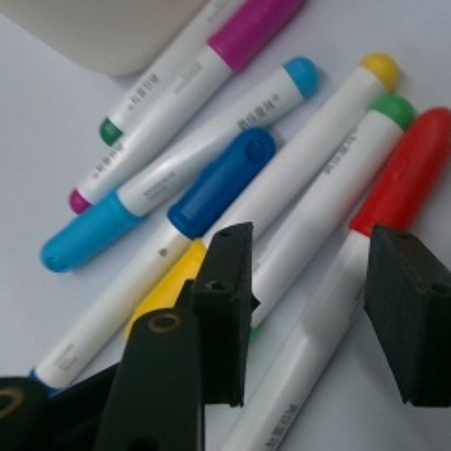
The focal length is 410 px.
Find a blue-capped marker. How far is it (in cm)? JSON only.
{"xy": [245, 158], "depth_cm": 14.9}
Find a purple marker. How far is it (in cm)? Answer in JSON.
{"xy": [230, 42], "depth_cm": 16.2}
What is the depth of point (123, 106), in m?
0.175
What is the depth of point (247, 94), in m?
0.155
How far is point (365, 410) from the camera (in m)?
0.128
